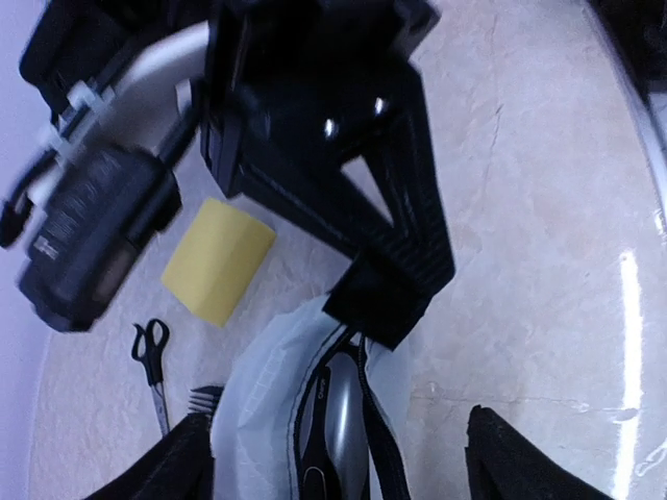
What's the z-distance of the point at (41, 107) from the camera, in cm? 45.8 cm.
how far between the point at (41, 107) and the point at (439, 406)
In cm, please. 70.7 cm.
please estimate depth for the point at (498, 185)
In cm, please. 20.7 cm.
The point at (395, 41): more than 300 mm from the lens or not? No.
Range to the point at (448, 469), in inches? 6.2 in.
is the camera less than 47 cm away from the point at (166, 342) Yes.
